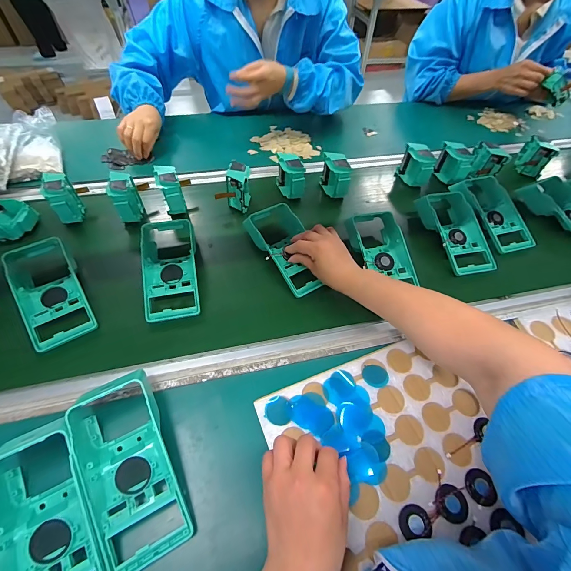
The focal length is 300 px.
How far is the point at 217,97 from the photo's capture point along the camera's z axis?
0.903 metres

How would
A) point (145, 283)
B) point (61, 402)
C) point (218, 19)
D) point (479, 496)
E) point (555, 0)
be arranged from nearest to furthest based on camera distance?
point (479, 496), point (61, 402), point (145, 283), point (218, 19), point (555, 0)

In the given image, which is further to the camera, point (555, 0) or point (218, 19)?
point (555, 0)

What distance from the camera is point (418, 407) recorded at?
15.34 inches

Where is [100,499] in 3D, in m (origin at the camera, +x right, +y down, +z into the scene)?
(-0.190, 0.219, 0.308)

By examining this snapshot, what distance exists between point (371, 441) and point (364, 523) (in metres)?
0.079

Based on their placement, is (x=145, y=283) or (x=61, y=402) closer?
(x=61, y=402)

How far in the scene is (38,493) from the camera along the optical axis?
33.4cm

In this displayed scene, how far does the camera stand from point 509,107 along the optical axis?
1041 millimetres

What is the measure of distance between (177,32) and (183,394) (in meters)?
0.886

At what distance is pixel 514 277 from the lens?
0.655m

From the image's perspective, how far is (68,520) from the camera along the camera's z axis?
0.297m

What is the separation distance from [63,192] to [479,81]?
1.156 metres

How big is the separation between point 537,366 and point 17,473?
0.553m

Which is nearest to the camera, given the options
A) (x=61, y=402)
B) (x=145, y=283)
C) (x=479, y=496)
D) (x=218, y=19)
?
(x=479, y=496)

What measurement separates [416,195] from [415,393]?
48.8cm

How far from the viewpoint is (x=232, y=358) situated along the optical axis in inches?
16.81

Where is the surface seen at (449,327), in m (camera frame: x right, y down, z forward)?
(0.194, 0.050, 0.355)

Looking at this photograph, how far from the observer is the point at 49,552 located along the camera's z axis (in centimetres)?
29.4

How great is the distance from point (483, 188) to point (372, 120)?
0.547 m

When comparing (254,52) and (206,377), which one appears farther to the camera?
(254,52)

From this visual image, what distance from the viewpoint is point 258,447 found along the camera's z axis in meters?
0.363

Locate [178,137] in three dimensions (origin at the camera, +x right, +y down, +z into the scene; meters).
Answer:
(-0.288, -0.401, 0.812)
